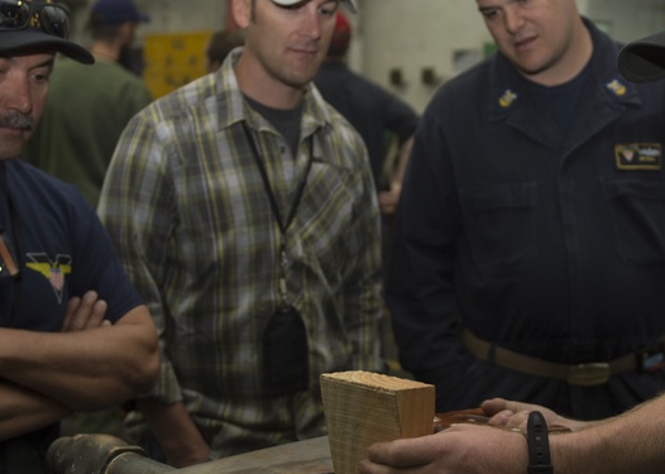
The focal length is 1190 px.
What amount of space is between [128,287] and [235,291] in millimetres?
448

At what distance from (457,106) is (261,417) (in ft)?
3.10

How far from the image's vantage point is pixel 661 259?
2.90 meters

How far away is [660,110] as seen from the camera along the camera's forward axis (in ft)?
9.63

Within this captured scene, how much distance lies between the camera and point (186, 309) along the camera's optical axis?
9.67 feet

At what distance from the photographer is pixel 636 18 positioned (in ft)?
28.8

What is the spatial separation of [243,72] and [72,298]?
3.06 feet

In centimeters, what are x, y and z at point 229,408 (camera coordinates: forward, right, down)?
(295, -26, 43)

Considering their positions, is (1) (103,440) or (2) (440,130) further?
(2) (440,130)

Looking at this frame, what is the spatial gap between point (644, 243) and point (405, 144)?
254 cm

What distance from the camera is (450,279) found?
10.3 feet

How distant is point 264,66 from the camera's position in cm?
302

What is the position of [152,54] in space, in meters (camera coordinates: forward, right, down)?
(11.31, -1.68, -1.70)

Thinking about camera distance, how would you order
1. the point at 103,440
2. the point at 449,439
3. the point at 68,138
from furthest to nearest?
the point at 68,138, the point at 103,440, the point at 449,439

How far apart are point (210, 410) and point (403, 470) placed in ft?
5.60

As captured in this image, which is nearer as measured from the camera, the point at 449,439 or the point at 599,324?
the point at 449,439

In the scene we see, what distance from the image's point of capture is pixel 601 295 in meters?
2.83

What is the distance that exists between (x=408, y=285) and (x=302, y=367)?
0.38m

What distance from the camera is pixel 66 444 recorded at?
199 cm

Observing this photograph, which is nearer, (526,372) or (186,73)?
(526,372)

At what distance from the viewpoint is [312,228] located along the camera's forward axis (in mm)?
2998

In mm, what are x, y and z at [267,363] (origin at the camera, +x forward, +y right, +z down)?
(2917, -159, 311)

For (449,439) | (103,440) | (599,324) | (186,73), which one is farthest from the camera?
(186,73)
